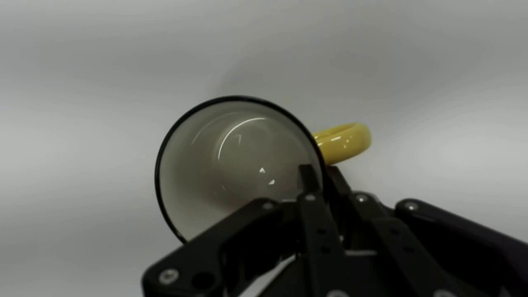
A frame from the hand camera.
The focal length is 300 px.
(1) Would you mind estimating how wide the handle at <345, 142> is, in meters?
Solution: 0.021m.
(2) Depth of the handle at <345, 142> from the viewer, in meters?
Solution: 0.177m.
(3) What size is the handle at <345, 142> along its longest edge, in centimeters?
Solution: 3.3cm.
